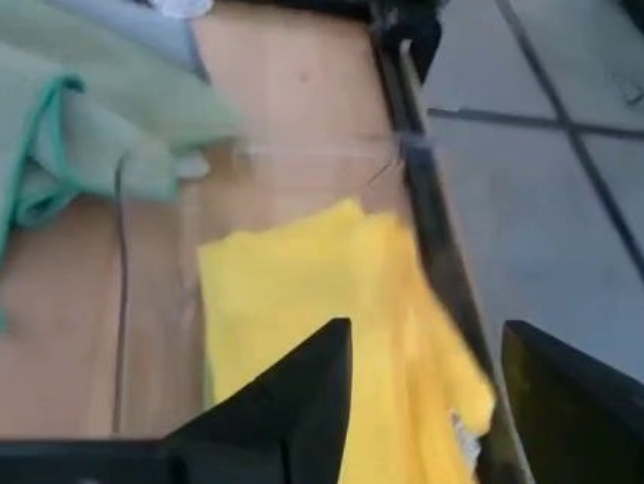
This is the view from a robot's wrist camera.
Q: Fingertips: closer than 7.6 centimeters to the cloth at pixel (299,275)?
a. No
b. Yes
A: a
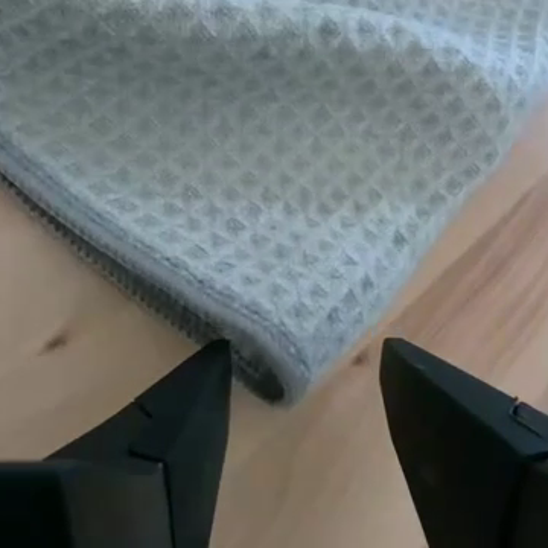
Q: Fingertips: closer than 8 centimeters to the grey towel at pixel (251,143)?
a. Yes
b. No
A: a
